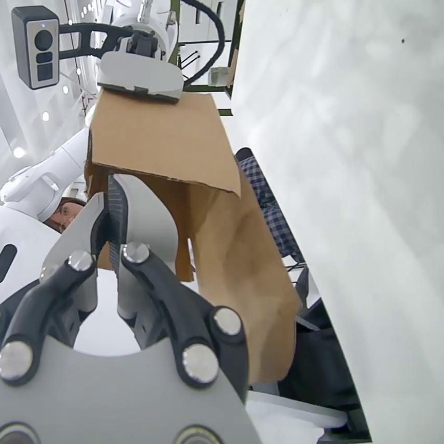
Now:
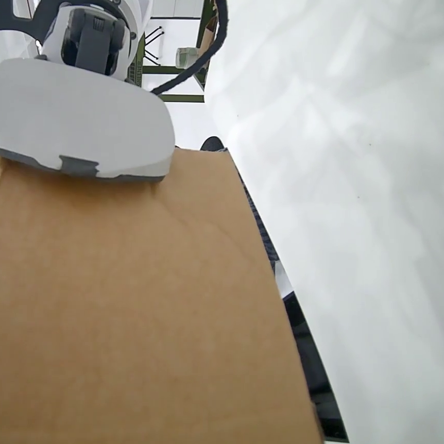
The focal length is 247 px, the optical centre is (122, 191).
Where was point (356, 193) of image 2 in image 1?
[336, 161]
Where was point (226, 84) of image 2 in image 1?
[247, 95]
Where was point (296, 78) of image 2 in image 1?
[293, 81]
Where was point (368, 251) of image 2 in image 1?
[347, 204]
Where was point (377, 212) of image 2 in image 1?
[350, 171]
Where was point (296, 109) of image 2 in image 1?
[294, 106]
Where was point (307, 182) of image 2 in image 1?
[304, 162]
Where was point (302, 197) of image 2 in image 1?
[301, 175]
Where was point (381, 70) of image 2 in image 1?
[344, 66]
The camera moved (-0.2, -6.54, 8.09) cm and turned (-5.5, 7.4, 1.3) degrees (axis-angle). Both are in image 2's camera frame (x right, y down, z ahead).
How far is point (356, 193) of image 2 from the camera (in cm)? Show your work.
In image 1: (336, 161)
Lens distortion: too large to triangulate
Estimated depth: about 19.8 cm
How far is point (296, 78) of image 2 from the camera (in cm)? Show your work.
In image 1: (293, 81)
Lens distortion: too large to triangulate
Estimated depth: about 26.2 cm
